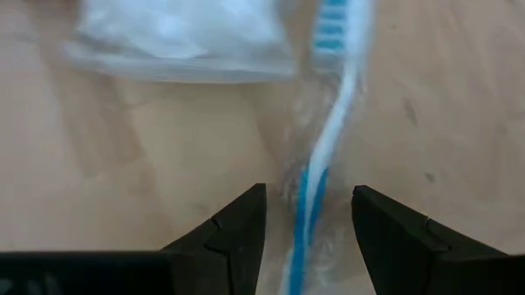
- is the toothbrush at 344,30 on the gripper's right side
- yes
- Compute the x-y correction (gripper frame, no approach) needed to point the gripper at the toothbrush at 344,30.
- right: 16 millimeters and up: 60 millimeters
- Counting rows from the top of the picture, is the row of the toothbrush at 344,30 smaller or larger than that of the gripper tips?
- smaller
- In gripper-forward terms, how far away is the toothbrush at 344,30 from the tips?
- 30 millimeters
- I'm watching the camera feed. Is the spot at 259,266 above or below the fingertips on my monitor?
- below
